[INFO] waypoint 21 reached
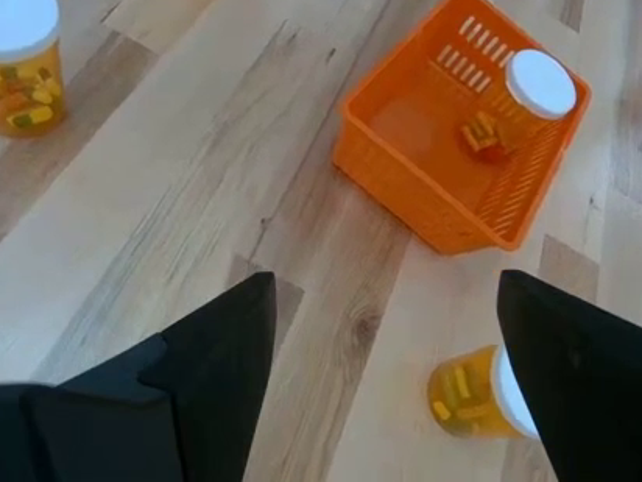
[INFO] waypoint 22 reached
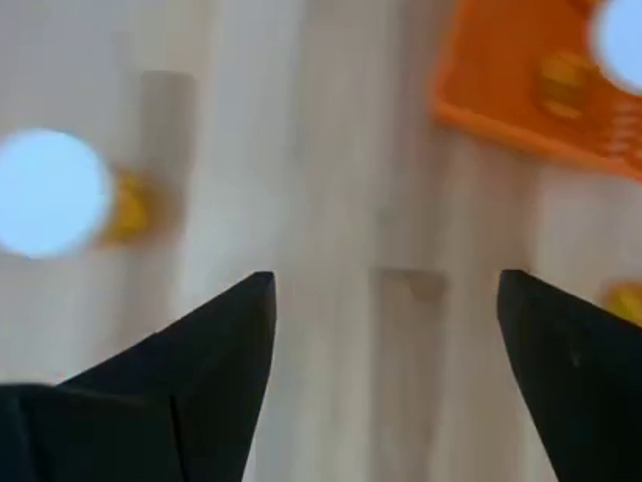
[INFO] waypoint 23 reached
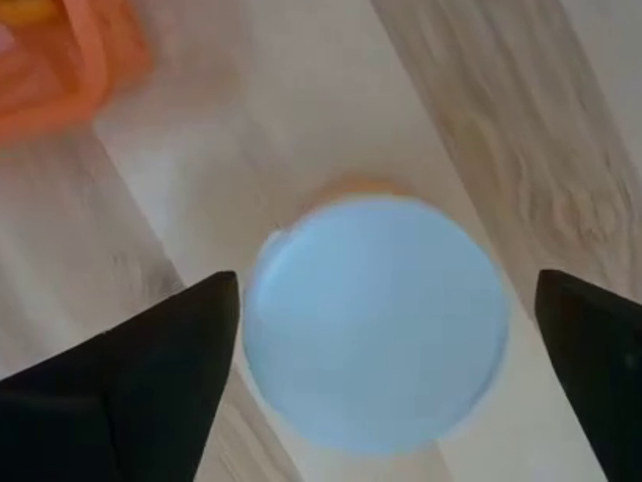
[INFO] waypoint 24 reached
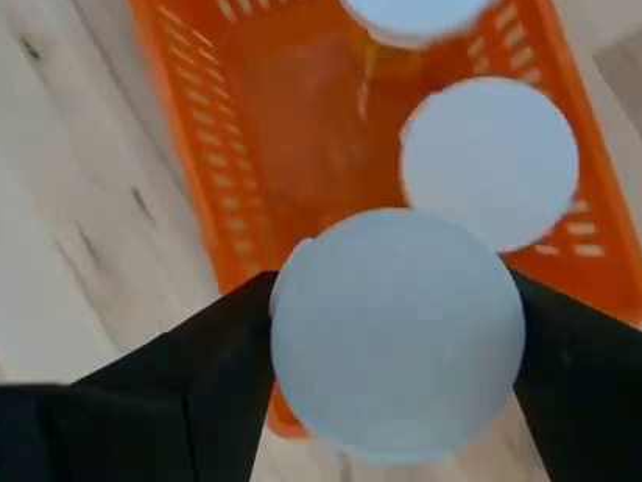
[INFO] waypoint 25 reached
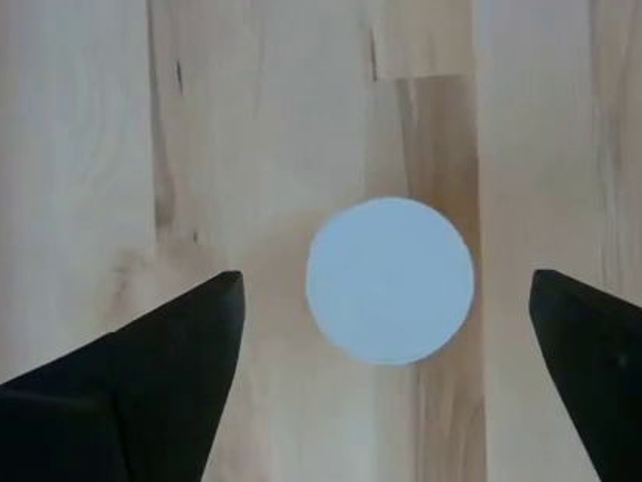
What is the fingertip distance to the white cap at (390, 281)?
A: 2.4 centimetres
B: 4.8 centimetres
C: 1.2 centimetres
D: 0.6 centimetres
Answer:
A
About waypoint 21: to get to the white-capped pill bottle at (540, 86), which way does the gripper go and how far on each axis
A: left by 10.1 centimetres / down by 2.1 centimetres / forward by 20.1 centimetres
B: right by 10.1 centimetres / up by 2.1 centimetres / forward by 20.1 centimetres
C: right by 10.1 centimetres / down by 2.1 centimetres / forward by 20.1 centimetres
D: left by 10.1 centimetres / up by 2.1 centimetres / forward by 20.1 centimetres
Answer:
B
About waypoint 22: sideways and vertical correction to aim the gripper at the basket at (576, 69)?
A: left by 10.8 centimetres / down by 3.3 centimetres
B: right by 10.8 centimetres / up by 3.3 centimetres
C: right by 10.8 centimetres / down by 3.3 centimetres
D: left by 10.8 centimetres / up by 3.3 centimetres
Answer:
B
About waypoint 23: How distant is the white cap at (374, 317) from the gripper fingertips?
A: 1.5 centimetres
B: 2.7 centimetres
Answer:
B
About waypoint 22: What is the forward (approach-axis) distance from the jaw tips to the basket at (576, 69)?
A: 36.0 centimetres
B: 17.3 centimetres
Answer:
B
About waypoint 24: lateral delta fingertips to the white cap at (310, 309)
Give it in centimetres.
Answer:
left by 1.6 centimetres
